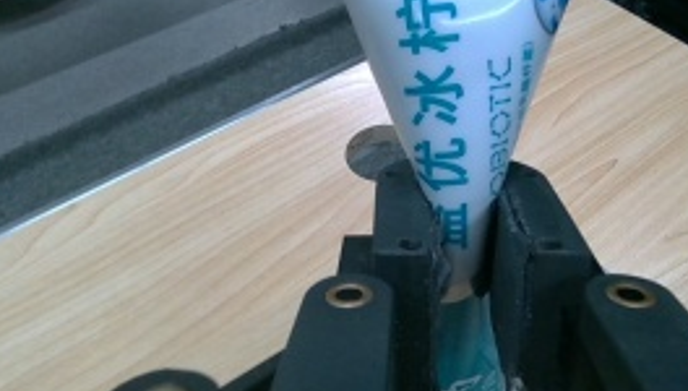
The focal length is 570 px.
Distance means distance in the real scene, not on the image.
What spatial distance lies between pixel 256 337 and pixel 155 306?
0.06 meters

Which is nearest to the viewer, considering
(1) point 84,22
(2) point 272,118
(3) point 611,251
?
(3) point 611,251

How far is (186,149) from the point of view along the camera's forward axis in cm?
39.0

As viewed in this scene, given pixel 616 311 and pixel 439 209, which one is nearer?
pixel 616 311

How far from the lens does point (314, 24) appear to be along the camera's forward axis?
1.48 meters

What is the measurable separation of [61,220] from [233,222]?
10.8cm

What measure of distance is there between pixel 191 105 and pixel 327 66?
330 mm

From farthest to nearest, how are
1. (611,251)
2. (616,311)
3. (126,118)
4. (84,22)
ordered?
(84,22), (126,118), (611,251), (616,311)

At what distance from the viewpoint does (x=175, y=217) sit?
0.36 m

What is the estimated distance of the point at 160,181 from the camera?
0.38 meters

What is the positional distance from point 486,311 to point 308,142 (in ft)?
0.96

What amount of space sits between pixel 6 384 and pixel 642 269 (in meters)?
0.34

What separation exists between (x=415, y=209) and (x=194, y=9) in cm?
161.2

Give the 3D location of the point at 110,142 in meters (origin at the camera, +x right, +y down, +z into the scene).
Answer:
(-0.508, -0.119, 1.292)

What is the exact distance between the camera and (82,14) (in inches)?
62.55

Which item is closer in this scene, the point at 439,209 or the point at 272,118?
the point at 439,209

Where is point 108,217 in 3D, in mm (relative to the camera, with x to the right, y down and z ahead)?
(-143, 13, 361)

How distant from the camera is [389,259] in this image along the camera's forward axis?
0.257ft

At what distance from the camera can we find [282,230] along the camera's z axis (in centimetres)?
34.1

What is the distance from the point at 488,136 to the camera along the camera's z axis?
0.263ft

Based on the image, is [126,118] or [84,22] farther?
[84,22]

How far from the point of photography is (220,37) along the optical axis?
146.8 centimetres

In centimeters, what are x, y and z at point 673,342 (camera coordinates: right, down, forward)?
(3.6, 1.6, 5.9)
